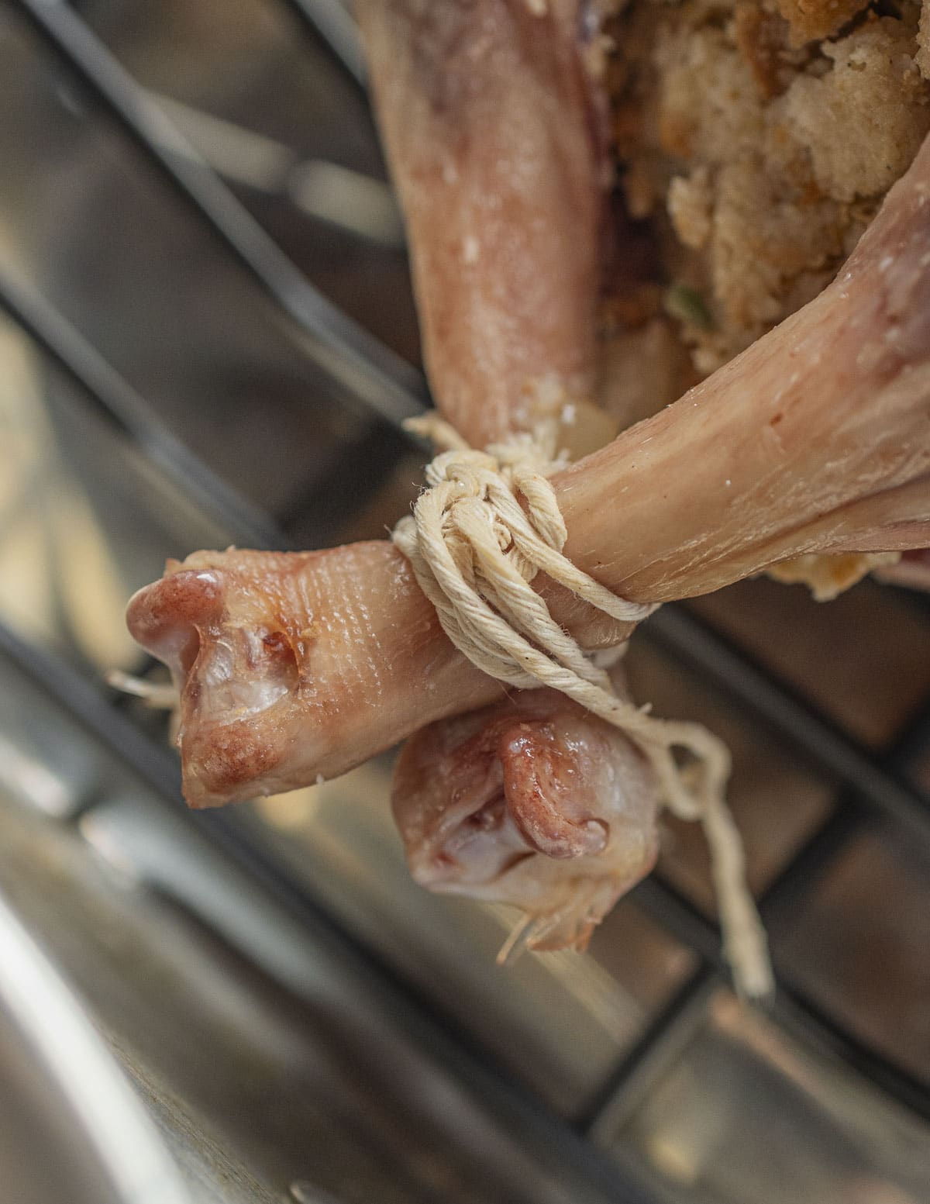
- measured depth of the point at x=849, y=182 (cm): 16.5
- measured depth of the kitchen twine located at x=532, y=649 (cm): 15.2
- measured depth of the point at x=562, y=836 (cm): 15.6
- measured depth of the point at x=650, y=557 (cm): 15.0
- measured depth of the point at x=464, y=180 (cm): 18.9
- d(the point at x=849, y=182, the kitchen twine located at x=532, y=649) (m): 0.067
